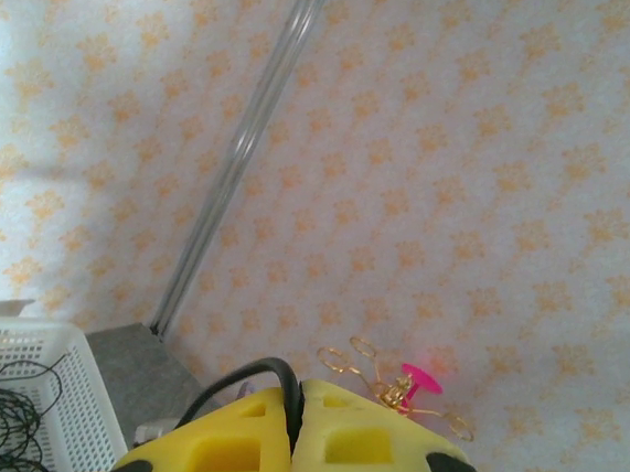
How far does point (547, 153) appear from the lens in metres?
0.655

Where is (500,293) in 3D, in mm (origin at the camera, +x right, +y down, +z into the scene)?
(290, 91, 688)

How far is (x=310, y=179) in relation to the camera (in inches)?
33.31

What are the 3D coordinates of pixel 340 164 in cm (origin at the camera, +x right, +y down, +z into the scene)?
(4.7, -13.2, 81.7)

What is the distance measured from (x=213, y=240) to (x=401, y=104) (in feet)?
1.600

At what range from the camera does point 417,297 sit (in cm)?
75.0

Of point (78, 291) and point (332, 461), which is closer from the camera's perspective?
point (332, 461)

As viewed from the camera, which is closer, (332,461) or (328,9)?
(332,461)

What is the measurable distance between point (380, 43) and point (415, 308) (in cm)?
46.9

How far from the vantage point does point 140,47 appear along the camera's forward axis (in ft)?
2.090

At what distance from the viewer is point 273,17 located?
31.52 inches

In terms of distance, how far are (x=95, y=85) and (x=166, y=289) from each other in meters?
0.511

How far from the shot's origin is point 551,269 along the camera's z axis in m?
0.655

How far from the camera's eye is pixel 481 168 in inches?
27.52

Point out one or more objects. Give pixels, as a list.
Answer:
- black wire [237,374]

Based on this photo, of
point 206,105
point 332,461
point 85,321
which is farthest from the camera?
point 85,321

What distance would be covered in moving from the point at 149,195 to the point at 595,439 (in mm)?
822

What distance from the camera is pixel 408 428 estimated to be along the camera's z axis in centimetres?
7.0
